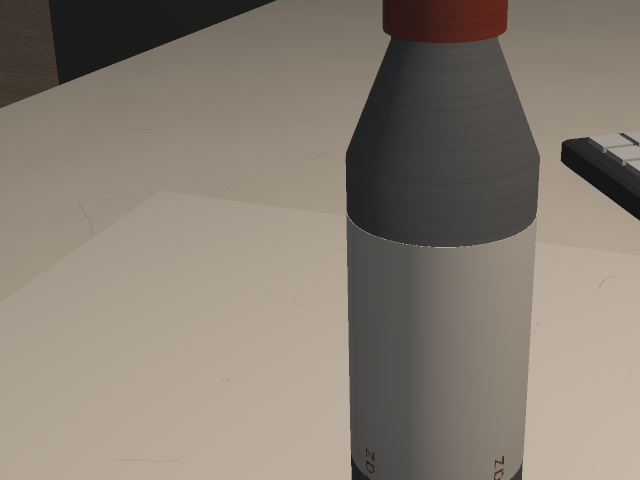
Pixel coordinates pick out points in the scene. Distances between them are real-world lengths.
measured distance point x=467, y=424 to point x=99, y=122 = 42 centimeters
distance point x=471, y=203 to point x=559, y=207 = 27 centimeters
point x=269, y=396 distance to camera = 38 centimeters
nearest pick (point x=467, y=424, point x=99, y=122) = point x=467, y=424
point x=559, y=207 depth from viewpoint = 53 centimeters
